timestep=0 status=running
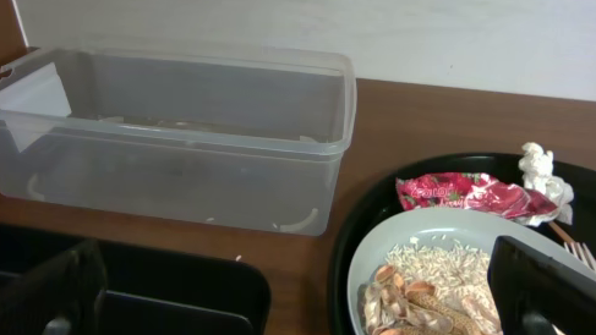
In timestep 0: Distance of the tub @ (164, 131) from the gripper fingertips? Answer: 0.213 metres.
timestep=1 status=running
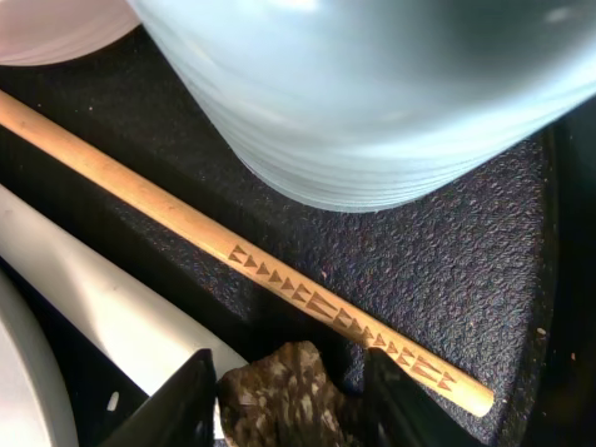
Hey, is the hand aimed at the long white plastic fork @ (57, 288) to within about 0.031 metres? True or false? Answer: False.
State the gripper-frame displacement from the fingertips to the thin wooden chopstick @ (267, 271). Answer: Left 0.006 metres, up 0.016 metres, forward 0.018 metres.
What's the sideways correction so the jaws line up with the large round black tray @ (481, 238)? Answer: Right 0.048 metres.
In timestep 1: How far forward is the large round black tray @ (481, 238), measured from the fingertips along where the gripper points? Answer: 0.019 metres.
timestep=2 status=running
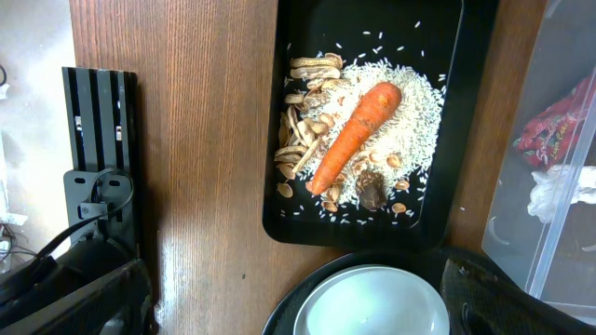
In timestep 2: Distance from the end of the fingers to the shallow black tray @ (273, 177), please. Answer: 0.240 metres.
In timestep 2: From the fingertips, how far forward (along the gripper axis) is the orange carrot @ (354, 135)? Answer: 0.208 metres.
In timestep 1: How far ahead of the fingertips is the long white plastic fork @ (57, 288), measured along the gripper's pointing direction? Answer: 0.017 metres.
